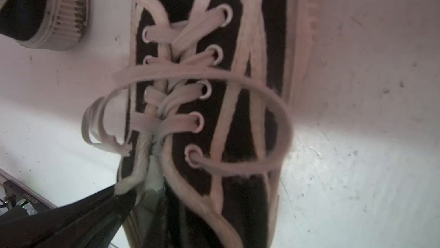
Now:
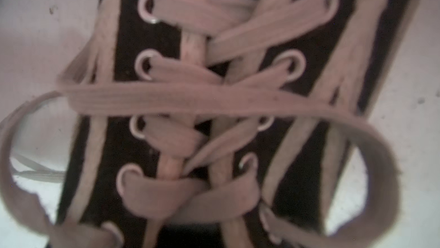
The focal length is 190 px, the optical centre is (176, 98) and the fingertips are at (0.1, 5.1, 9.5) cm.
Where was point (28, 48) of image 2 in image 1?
[103, 62]
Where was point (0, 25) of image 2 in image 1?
[90, 49]
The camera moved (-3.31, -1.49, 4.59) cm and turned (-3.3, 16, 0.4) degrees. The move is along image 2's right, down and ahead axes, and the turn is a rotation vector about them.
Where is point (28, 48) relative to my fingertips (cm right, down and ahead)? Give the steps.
Same point in image 1: (103, 62)
Lens distortion: small
With the camera's turn undone = (103, 62) rotated by (3.3, -16, -0.4) degrees = (31, 44)
Disparity in y = 44 - 48 = -4 px, too small to triangulate
Depth by eye ≈ 11.9 cm
Right of the camera ≈ -9.3 cm
Down from the camera ≈ -2.9 cm
Offset = (right, down, depth) - fingertips = (-9.3, -2.9, 11.9) - (0.1, 5.1, 9.5) = (-9.4, -8.0, 2.4) cm
Is that point where the fingertips would close? no
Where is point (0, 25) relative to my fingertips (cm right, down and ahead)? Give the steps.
Same point in image 1: (90, 49)
Lens distortion: small, but non-square pixels can throw off triangulation
Depth by eye ≈ 11.8 cm
Right of the camera ≈ -10.9 cm
Down from the camera ≈ -4.2 cm
Offset = (right, down, depth) - fingertips = (-10.9, -4.2, 11.8) - (0.1, 5.1, 9.5) = (-11.0, -9.3, 2.3) cm
Is that point where the fingertips would close? no
